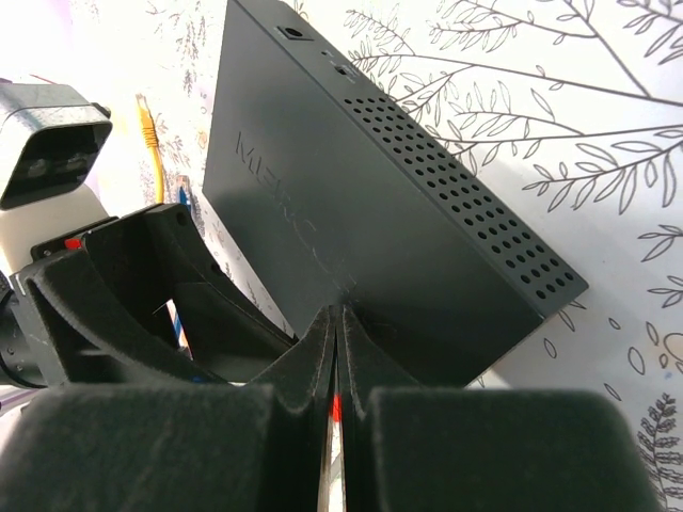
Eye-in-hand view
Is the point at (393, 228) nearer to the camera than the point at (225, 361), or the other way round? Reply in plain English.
Of the point at (225, 361) and the point at (393, 228), the camera is closer to the point at (393, 228).

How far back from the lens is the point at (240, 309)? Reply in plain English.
The camera sees the point at (240, 309) at a depth of 21.4 centimeters.

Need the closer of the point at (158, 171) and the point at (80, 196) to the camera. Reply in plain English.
Of the point at (158, 171) and the point at (80, 196), the shallower in depth is the point at (80, 196).

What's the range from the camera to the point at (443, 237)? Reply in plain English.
The point at (443, 237) is at a depth of 11.2 centimeters.

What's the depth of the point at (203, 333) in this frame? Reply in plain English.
The picture puts the point at (203, 333) at a depth of 22.3 centimeters.

